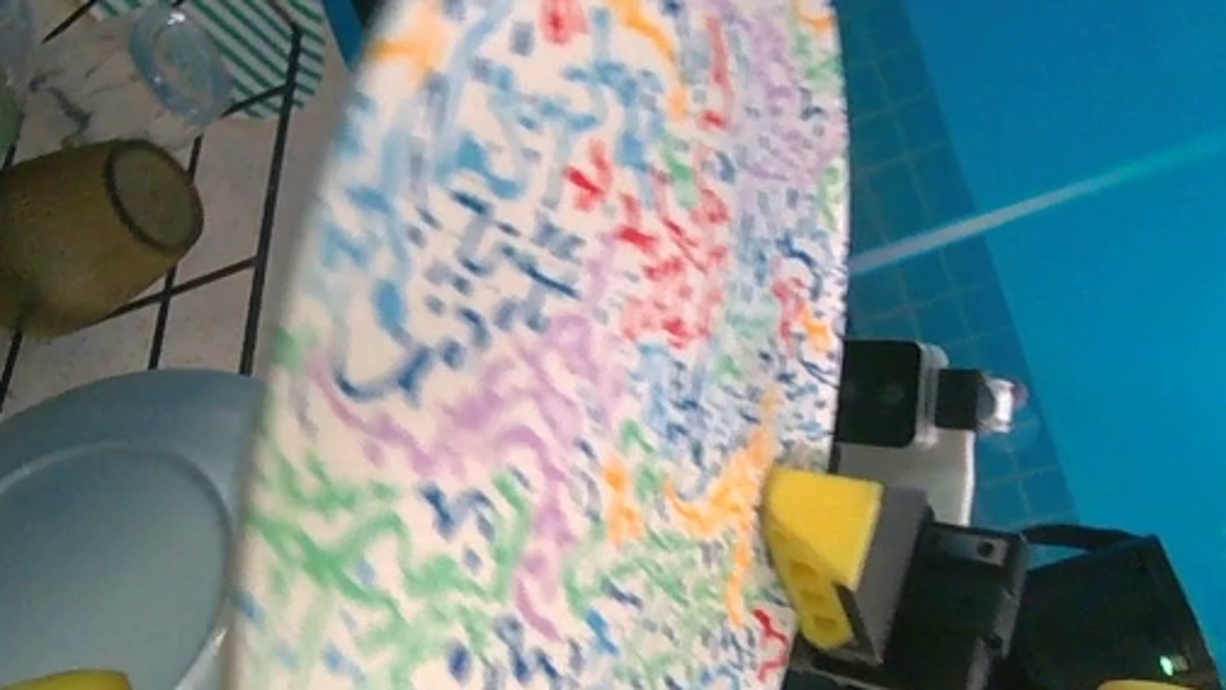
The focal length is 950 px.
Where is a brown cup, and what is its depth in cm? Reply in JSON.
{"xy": [64, 236], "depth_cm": 36.7}
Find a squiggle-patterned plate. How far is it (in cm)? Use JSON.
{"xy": [564, 324], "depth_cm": 14.6}
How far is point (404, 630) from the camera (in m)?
0.11
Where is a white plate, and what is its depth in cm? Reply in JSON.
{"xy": [74, 552], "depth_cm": 30.9}
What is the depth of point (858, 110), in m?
0.70
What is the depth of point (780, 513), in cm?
27.4
